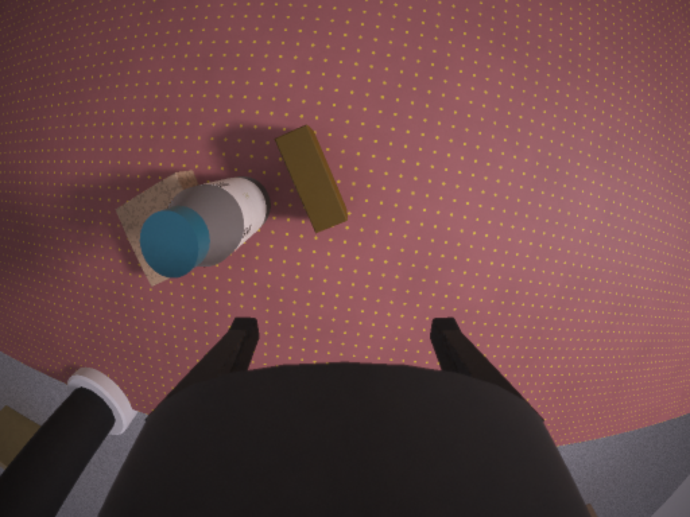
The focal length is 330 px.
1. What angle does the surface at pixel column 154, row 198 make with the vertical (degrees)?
Approximately 90°
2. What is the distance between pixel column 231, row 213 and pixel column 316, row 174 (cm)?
Approximately 6 centimeters
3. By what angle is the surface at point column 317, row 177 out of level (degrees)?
Approximately 0°
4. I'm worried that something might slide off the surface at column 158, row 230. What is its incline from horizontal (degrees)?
Approximately 0°
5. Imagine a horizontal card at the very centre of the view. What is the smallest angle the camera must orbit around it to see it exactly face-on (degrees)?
Approximately 17°
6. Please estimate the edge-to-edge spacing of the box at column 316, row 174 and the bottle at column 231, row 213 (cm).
Approximately 3 centimeters
